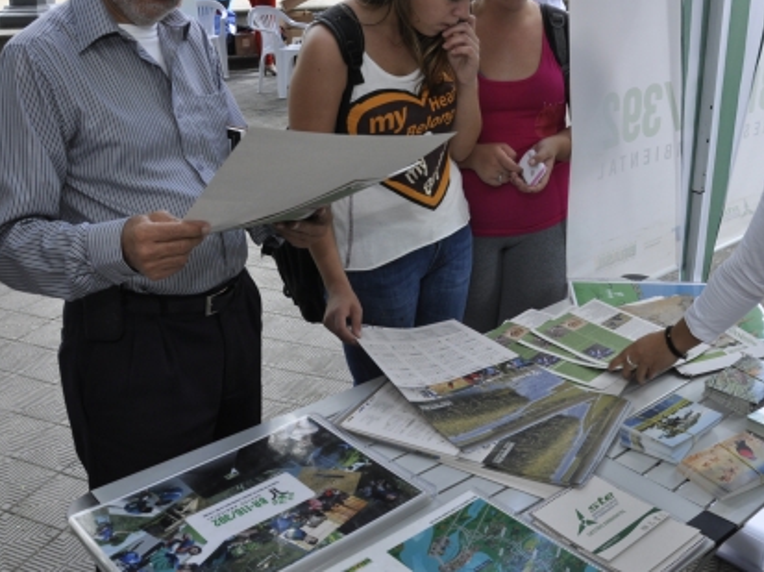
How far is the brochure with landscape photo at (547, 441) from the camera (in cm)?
142.9
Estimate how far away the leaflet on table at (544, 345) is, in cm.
180.5
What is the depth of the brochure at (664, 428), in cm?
147.3
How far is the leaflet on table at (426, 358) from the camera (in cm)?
168.0
